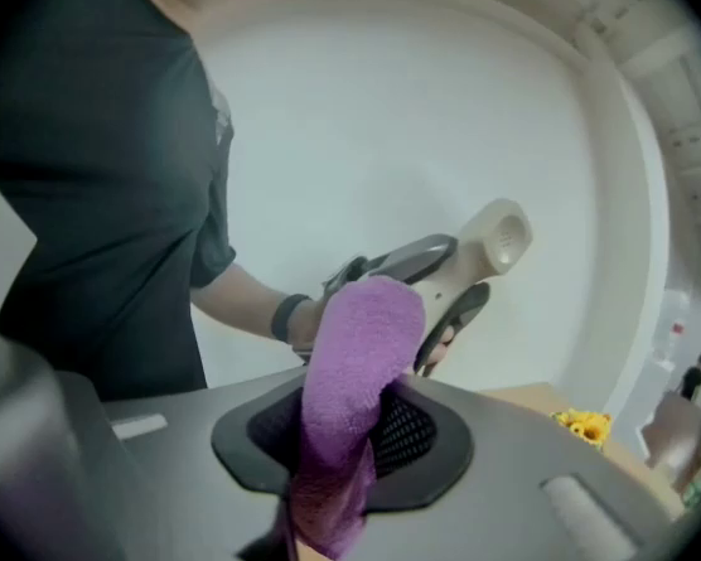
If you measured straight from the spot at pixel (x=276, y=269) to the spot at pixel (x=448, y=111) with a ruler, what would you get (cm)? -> 80.2
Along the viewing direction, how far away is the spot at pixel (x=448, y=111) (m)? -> 0.478
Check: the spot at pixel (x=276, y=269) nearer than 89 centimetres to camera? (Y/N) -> Y.
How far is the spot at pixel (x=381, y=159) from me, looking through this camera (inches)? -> 20.9
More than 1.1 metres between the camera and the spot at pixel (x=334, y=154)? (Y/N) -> N.
